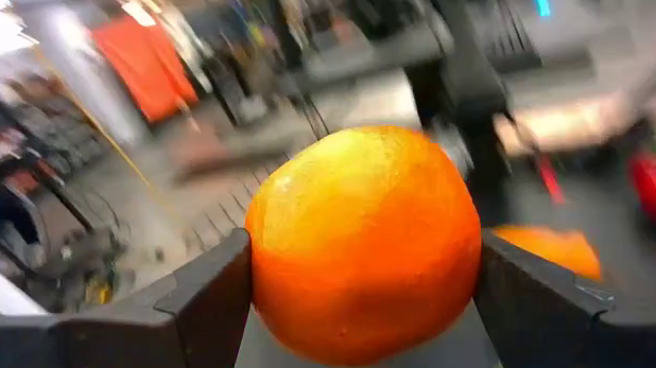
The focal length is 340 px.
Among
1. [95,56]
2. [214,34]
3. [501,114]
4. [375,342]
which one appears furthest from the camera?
[95,56]

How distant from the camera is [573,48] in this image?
0.695 m

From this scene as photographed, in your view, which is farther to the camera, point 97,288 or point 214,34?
point 214,34

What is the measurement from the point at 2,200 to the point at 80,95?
106.37 inches

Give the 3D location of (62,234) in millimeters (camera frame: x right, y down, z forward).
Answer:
(-2353, 452, 3029)

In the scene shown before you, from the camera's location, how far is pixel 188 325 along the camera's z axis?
6.3cm

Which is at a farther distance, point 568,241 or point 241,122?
point 241,122

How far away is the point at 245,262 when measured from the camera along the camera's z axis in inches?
3.55

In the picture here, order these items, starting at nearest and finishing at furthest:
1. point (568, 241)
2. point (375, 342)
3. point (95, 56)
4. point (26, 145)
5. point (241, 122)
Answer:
point (375, 342) < point (568, 241) < point (26, 145) < point (241, 122) < point (95, 56)

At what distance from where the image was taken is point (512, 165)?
52.9 cm

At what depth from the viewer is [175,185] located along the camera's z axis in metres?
3.475

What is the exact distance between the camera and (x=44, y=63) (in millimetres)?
4438

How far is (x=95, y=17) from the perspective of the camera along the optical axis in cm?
452.6

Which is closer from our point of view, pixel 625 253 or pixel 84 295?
pixel 625 253

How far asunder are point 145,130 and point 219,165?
2.653 meters

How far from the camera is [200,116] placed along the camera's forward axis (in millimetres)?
5403

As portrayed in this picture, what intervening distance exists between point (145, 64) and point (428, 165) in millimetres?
5315

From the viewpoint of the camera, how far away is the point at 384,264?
82 mm

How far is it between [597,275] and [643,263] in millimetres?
46

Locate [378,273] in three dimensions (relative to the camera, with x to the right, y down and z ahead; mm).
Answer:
(12, 21, 81)

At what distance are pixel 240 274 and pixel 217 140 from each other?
4.385m

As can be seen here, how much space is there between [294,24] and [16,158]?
236.2 cm

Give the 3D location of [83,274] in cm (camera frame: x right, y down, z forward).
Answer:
(-182.6, 67.4, 255.4)
